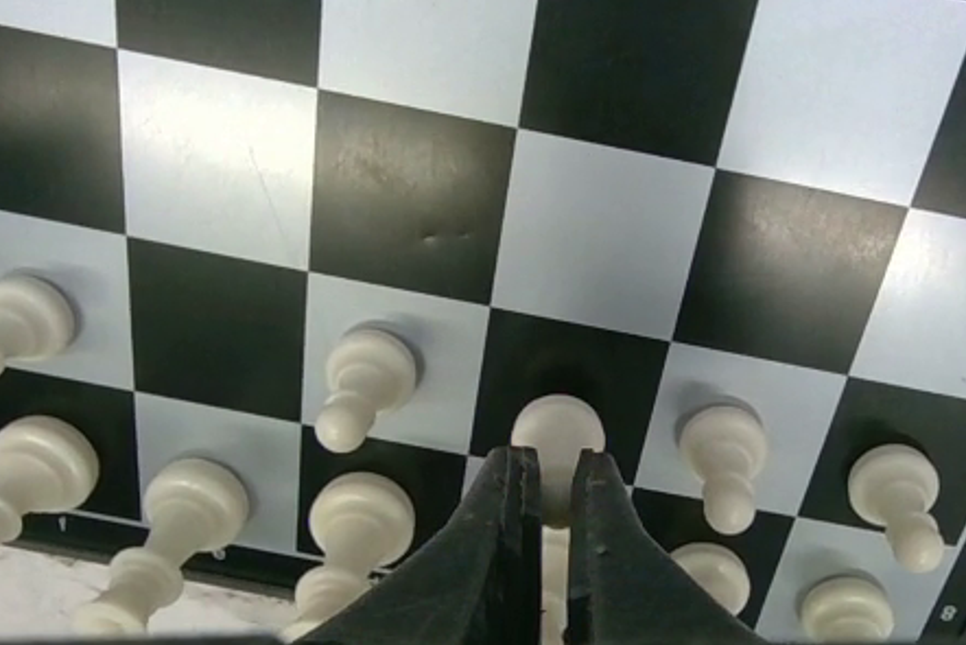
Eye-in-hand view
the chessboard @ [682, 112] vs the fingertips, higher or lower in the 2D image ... Higher.
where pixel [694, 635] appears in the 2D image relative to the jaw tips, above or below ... Below.
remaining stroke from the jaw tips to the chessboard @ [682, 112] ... 40 millimeters.
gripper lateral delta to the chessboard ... 19 millimeters right.
